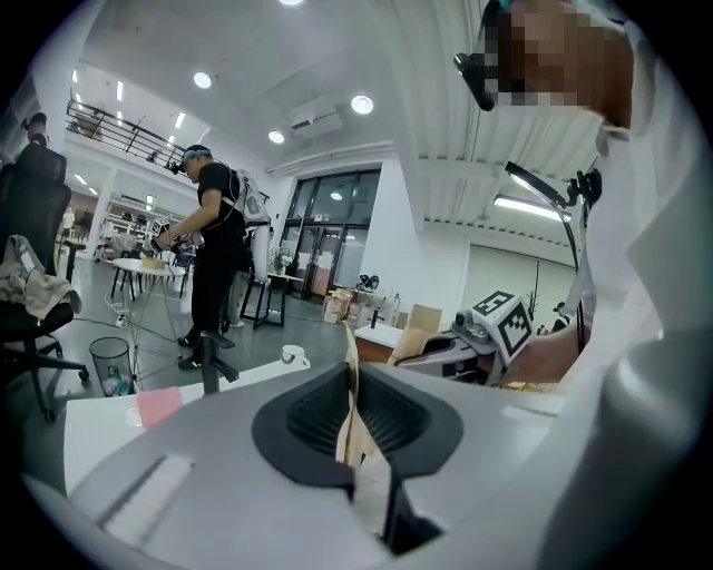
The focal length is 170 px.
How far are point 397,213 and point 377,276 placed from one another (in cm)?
173.5

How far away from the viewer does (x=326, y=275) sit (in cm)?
508.4

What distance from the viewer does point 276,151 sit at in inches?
202.83

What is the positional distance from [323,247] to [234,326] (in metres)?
3.858

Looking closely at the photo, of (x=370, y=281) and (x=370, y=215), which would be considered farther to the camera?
(x=370, y=215)

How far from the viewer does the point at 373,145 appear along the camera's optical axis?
395.1 cm

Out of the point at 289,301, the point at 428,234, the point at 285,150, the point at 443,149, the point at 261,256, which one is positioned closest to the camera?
the point at 261,256

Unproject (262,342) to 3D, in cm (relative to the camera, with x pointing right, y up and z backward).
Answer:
(-98.5, -65.8, -166.2)

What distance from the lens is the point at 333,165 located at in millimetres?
4904

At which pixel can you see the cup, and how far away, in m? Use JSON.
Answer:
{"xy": [293, 355], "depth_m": 0.490}

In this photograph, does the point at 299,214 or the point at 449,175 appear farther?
the point at 299,214

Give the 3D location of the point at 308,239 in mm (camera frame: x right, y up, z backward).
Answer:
(-1488, 1444, -5474)

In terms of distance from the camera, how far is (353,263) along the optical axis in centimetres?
477.1

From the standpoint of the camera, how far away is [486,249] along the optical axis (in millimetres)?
3174

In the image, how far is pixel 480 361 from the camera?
0.582 feet

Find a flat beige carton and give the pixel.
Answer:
[353, 396]

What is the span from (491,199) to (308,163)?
580.0 centimetres

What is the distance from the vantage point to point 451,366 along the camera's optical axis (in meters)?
0.183

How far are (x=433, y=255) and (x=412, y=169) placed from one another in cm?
219.1
